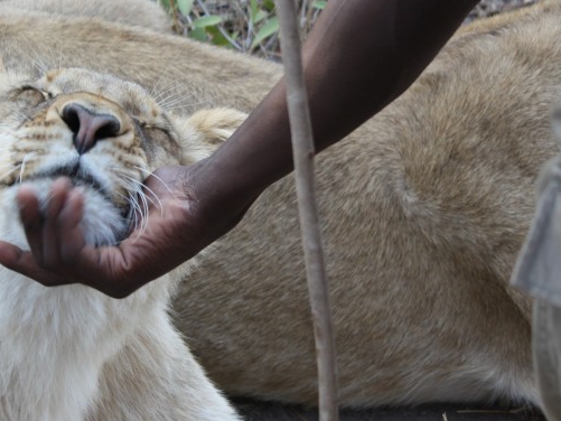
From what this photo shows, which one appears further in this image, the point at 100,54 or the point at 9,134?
the point at 100,54

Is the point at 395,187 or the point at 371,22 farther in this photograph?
the point at 395,187

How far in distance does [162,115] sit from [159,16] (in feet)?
8.08

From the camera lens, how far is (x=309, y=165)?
1744 millimetres

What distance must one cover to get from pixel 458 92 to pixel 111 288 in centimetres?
210

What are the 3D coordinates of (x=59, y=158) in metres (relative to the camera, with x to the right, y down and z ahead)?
(-0.44, -0.10, 2.64)

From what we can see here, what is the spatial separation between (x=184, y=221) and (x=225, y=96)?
1924 millimetres

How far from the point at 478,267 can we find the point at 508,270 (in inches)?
4.4

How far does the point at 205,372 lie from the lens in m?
4.25

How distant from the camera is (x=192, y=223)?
2.38m

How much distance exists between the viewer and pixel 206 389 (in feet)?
11.7

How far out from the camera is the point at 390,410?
171 inches

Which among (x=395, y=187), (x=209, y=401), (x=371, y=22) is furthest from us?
(x=395, y=187)

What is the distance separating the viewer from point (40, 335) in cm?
294

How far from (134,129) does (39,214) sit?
490 mm

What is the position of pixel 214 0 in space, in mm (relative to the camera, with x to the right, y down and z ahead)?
(-293, -929, 5883)

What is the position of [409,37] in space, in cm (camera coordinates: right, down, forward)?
(21, -29, 223)

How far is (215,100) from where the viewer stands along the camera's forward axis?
4.26 m

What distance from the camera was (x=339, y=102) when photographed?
229 centimetres

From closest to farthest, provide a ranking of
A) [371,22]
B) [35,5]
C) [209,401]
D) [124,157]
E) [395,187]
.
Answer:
1. [371,22]
2. [124,157]
3. [209,401]
4. [395,187]
5. [35,5]

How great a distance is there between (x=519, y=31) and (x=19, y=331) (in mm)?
2166

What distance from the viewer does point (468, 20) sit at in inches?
232
